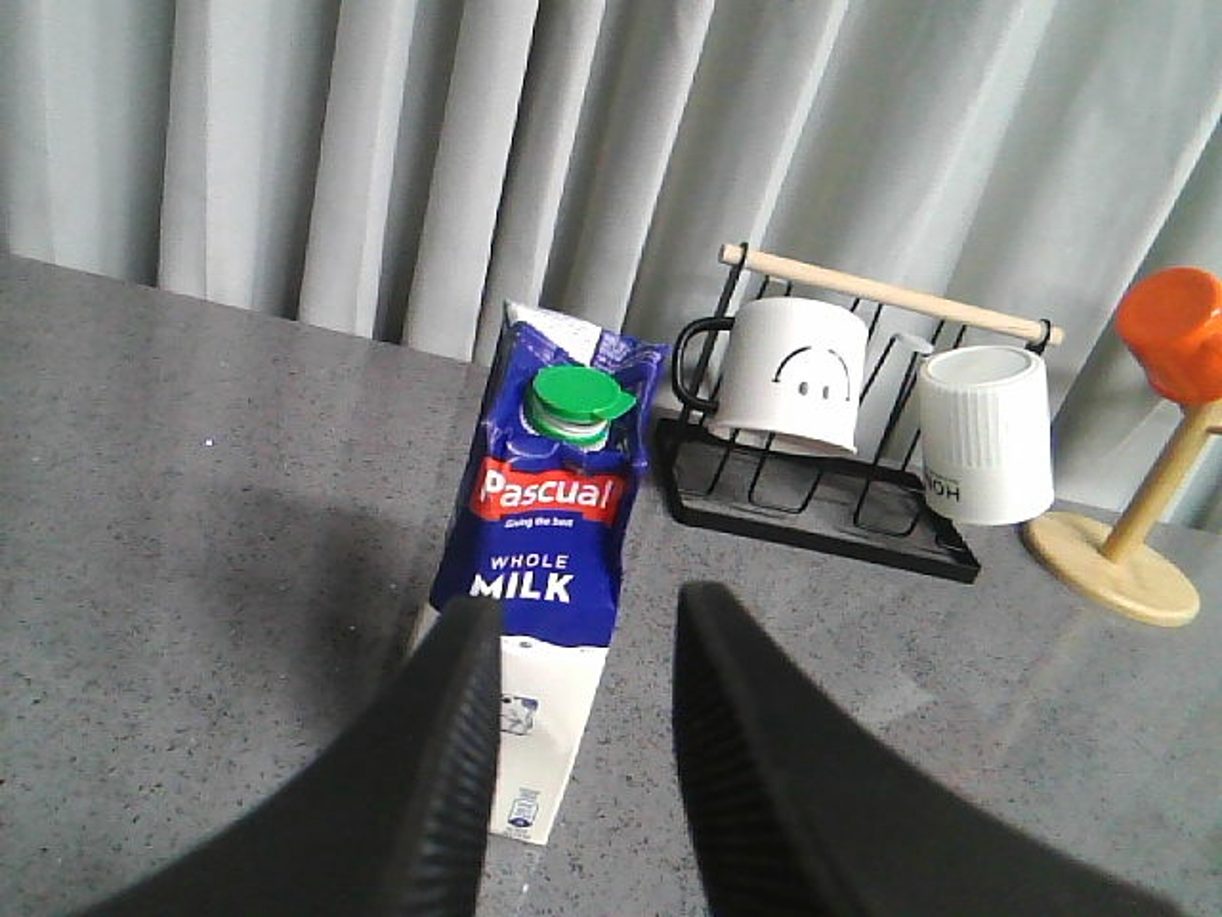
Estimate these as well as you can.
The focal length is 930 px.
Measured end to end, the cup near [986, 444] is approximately 11.8 centimeters.
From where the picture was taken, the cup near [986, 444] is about 60.0 centimeters away.
